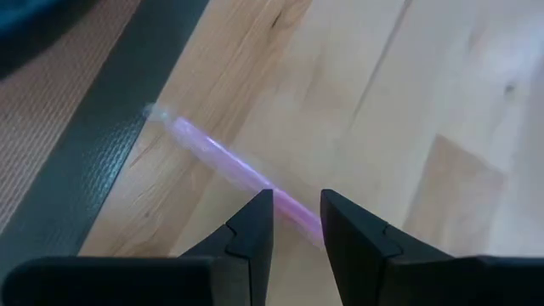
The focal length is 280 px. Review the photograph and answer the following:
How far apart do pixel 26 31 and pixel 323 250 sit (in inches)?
5.94

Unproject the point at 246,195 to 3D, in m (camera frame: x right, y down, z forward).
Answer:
(-0.011, 0.017, 0.117)

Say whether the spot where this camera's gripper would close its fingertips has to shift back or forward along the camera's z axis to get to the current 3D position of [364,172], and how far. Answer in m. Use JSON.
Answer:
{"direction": "forward", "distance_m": 0.022}

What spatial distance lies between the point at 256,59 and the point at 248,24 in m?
0.018

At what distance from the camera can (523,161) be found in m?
0.154

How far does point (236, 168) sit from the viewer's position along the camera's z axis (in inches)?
4.65

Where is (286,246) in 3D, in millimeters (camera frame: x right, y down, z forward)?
(6, 39, 118)

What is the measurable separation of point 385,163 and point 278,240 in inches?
2.53

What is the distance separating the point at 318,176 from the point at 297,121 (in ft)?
0.088

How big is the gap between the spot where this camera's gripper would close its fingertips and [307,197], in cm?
1.4

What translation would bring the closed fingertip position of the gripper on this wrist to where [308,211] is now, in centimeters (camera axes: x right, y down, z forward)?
(0.5, 0.6, 1.2)

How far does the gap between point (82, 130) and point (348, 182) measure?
115 millimetres

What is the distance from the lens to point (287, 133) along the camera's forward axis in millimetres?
126

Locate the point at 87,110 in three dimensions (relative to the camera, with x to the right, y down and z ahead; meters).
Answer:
(-0.074, -0.018, 0.109)

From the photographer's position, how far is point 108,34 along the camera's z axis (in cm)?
11.5

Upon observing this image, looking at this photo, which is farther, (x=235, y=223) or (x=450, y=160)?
(x=450, y=160)

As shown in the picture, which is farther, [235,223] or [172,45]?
[172,45]

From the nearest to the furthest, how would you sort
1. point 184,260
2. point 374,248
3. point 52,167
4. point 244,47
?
1. point 184,260
2. point 374,248
3. point 52,167
4. point 244,47

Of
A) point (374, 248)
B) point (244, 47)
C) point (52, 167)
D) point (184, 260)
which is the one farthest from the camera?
point (244, 47)

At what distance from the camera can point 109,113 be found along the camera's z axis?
11.0cm

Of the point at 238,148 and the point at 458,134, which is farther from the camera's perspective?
the point at 458,134

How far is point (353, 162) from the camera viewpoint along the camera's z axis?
13.1 centimetres

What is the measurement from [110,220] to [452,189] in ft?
0.523

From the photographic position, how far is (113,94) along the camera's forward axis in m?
0.112

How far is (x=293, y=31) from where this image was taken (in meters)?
0.134

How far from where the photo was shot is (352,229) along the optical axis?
0.075 m

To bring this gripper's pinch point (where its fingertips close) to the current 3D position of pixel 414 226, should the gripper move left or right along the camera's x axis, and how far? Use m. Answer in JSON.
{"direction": "right", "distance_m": 0.058}
